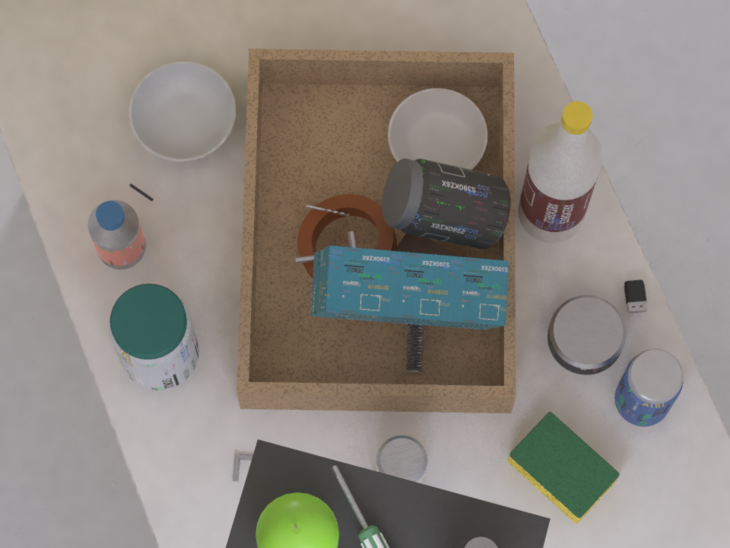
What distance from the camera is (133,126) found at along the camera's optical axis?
2.357 m

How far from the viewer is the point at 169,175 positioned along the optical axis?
237.6 centimetres

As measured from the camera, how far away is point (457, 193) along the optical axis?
7.341ft

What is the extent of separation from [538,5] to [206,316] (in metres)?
1.030

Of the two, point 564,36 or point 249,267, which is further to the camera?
point 564,36

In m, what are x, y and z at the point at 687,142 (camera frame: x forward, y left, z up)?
(3.074, -0.478, 0.195)

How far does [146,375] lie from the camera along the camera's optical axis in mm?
2234

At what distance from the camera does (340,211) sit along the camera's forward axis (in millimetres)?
2314

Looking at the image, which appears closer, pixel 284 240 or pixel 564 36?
pixel 284 240

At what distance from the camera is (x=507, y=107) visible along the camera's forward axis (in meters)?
2.320

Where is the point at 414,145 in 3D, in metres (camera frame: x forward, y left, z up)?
(2.379, -0.056, 0.147)

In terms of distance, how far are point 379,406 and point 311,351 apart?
10.3 centimetres

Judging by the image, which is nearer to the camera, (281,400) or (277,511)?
(277,511)

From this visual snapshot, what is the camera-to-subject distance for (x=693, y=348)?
298.2 cm

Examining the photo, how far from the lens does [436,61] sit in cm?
233.7

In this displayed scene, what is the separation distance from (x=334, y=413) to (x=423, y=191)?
0.271 metres

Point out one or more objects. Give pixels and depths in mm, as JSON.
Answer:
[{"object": "jar", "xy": [153, 336], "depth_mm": 2174}, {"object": "box", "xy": [409, 288], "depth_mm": 2189}]

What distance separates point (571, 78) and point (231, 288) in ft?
3.107
